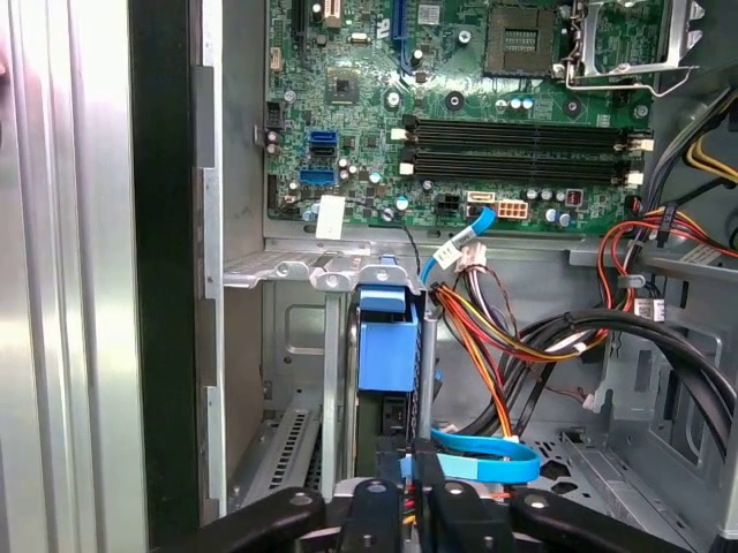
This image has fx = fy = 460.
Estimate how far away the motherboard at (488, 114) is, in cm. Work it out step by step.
Actual span ~ 24.3 cm
Edge pixels: (265, 106), (647, 120)
Span in pixels = sqrt((647 - 265)**2 + (120 - 106)**2) = 382 px
Distance = focal length * actual span / span in pixels = 460 * 24.3 / 382 = 29.3 cm
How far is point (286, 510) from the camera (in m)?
0.101
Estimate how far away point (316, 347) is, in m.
0.329
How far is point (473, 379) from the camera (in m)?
0.330
